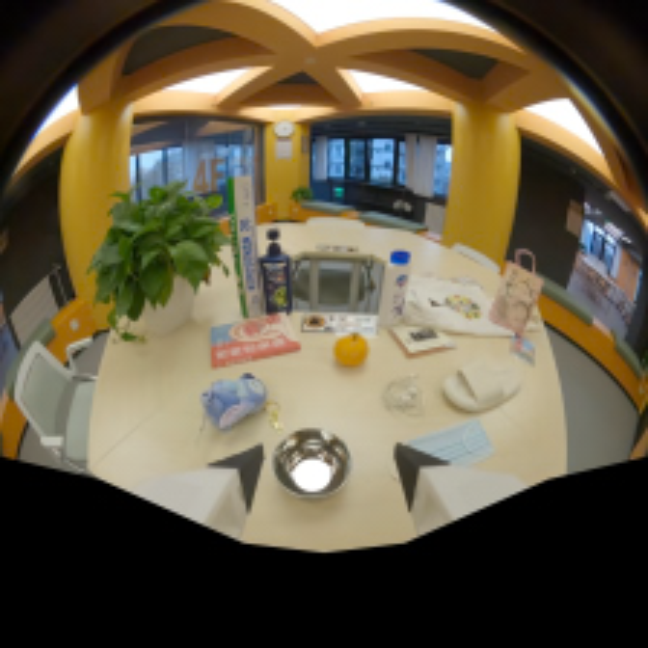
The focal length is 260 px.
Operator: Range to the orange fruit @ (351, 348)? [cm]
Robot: approx. 51.1 centimeters
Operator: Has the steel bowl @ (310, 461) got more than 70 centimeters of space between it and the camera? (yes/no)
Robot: no
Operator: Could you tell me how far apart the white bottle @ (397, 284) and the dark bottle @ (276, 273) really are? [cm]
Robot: approx. 30.2 centimeters
